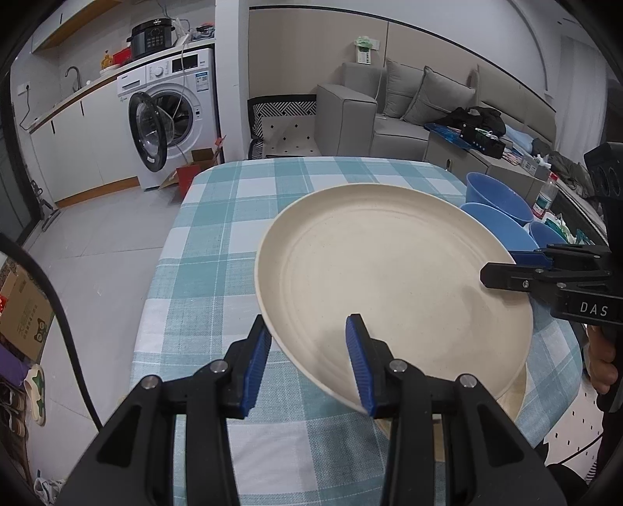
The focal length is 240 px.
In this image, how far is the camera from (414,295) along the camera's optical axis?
14.9cm

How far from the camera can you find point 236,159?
1.31 m

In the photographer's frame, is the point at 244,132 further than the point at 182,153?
Yes

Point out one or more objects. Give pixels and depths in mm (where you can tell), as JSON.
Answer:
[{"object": "grey sofa", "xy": [389, 109], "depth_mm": 1352}, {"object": "washing machine", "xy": [171, 113]}, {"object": "large cream plate", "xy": [389, 280], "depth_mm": 157}, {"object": "chair", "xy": [288, 125], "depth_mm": 1635}]

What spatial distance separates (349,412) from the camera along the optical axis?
0.18 m

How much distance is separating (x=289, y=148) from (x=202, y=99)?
834 millimetres

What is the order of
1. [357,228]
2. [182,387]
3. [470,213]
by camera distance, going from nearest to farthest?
[182,387], [357,228], [470,213]

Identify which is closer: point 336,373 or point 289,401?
point 336,373

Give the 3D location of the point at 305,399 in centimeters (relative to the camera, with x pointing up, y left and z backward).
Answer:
(-12.8, 0.4, -19.3)

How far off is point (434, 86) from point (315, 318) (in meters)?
1.60

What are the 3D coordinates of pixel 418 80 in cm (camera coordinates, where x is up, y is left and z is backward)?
(119.7, -72.8, -114.7)

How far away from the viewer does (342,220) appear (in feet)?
0.61

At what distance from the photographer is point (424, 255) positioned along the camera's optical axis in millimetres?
173

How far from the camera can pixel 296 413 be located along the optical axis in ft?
0.60

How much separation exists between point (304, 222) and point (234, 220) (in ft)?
0.75

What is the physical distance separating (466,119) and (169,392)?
5.830 feet

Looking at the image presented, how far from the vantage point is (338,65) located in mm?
1314

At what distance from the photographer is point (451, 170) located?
81.6 cm
